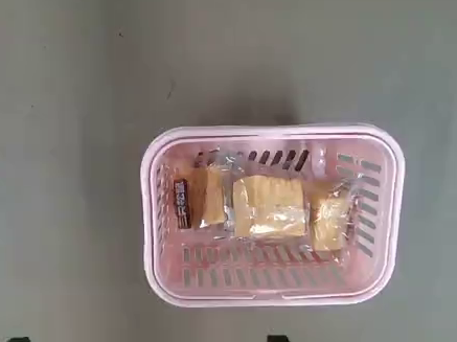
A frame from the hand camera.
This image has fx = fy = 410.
To aim the arm at the bread packs at pixel 269,208, jog it 11.5 cm to the right and 0.5 cm up.
Projected onto the approach axis, the distance from the fingertips to the bread packs at pixel 269,208 comes to 31.1 cm.
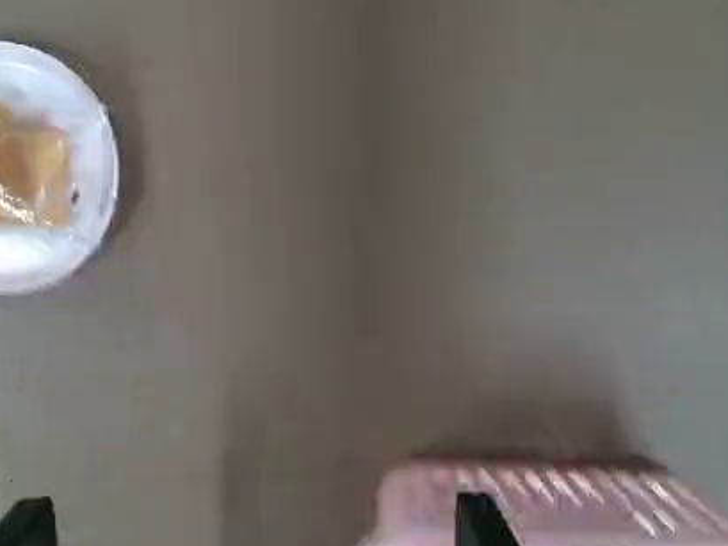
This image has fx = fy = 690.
To aim the arm at the pinkish-white plate at pixel 6,262, jog it 22.0 cm to the left and 0.7 cm up.
Projected onto the approach axis, the distance from the fingertips to the pinkish-white plate at pixel 6,262 comes to 37.9 cm.
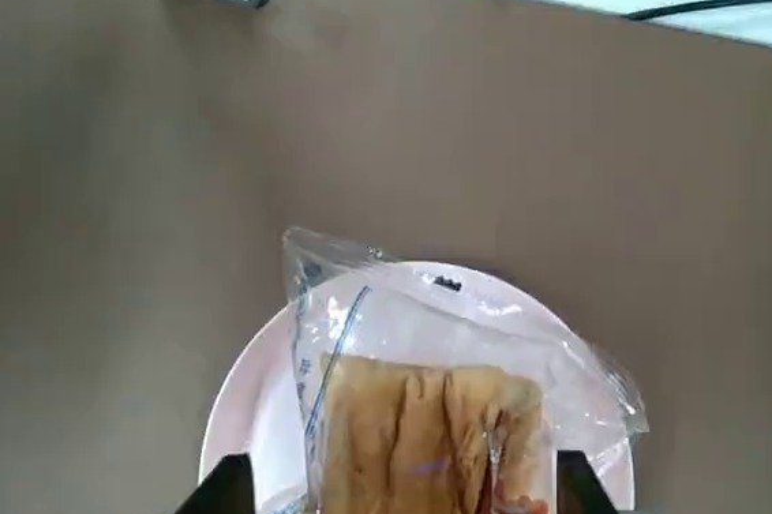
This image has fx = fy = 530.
Projected onto the approach axis, the distance from the fingertips to the white plate at pixel 253,408 comes to 8.6 cm.
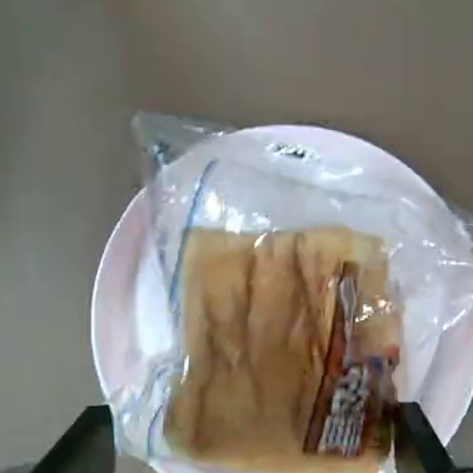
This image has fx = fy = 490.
Projected onto the approach axis, the distance from the fingertips to the white plate at pixel 127,299 comes to 8.9 cm.
